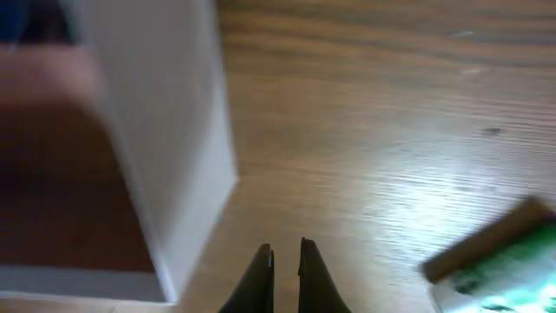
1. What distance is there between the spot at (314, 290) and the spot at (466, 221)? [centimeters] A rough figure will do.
About 16 cm
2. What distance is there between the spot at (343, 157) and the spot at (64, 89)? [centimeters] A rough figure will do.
About 17 cm
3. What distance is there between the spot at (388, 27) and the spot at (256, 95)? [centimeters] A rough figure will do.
About 8 cm
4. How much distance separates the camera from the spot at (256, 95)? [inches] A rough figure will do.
About 6 in
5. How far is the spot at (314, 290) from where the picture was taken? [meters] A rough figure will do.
About 0.06 m
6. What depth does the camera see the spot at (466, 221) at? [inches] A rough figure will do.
About 7 in
